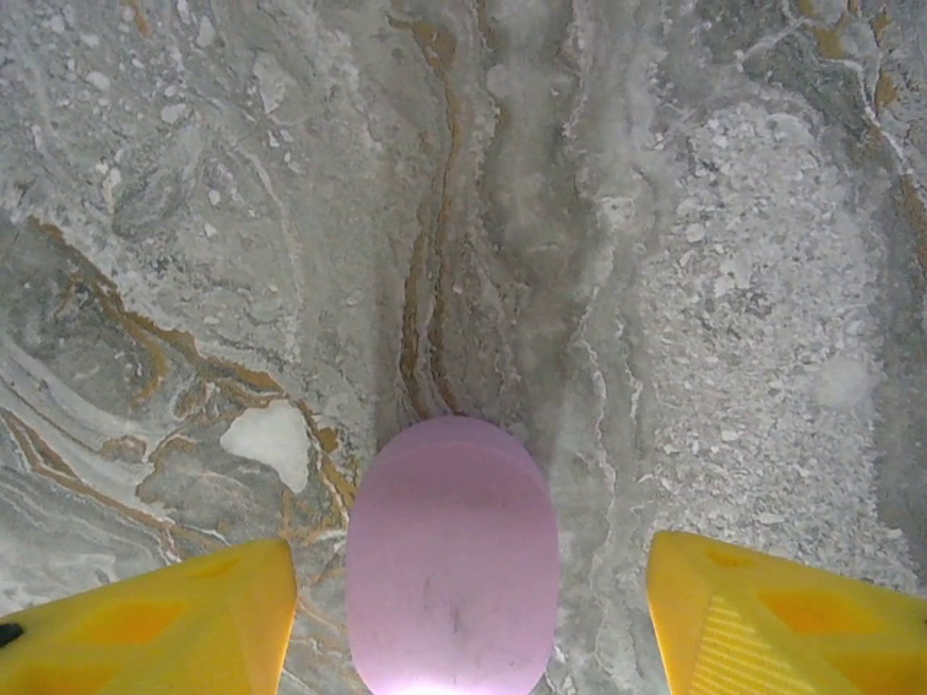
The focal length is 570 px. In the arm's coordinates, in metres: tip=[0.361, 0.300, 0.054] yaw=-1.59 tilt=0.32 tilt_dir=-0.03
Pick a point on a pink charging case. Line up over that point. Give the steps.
Pink charging case: at (452, 558)
Where the gripper would land: (471, 537)
Gap right in the picture ≈ -0.004 m
Gap up in the picture ≈ -0.003 m
Picture right, in the arm's axes = (cos(yaw), sin(yaw)) = (cos(-1.59), sin(-1.59)) = (-0.019, -1.000)
Picture up, in the arm's axes = (-sin(yaw), cos(yaw)) = (1.000, -0.019)
Move = gap right * picture right + gap up * picture up = -0.004 * (-0.019, -1.000) + (-0.003) * (1.000, -0.019) = (-0.003, 0.004) m
Goal = tip + move = (0.361, 0.300) + (-0.003, 0.004) = (0.358, 0.304) m
Length of the move = sqrt((-0.003)^2 + 0.004^2) = 0.005 m
Already lined up (within 0.02 m)? 0.005 < 0.02, so yes
